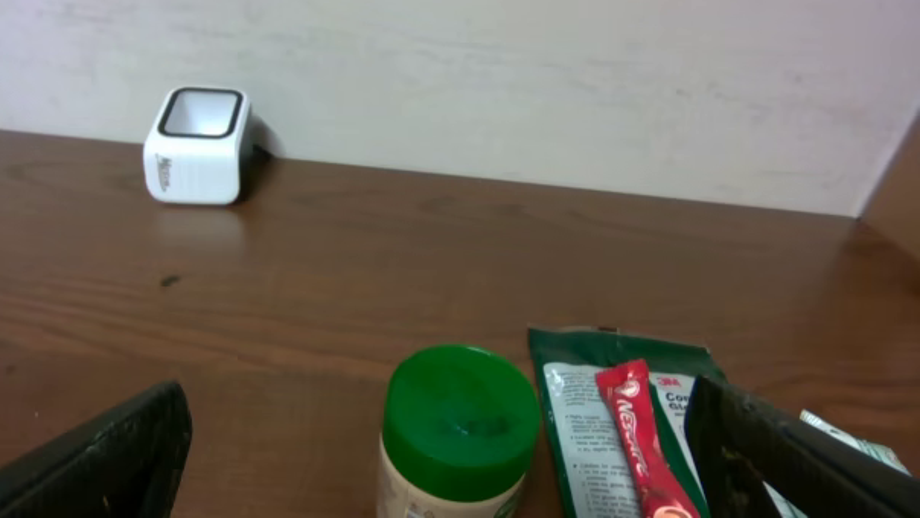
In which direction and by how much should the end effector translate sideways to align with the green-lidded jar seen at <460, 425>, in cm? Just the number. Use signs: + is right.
1.3

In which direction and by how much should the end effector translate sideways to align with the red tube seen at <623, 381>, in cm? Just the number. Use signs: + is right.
11.9

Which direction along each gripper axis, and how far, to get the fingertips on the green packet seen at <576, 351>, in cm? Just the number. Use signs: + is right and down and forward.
(10.5, 14.8, 21.9)

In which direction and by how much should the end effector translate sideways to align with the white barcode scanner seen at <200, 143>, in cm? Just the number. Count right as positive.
-21.8

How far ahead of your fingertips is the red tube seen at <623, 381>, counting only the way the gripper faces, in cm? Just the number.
16.9

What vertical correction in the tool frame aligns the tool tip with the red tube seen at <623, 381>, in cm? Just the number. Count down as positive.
13.3

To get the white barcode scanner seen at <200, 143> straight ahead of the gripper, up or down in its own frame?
down

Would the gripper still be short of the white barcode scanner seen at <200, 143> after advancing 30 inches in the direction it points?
Nope.

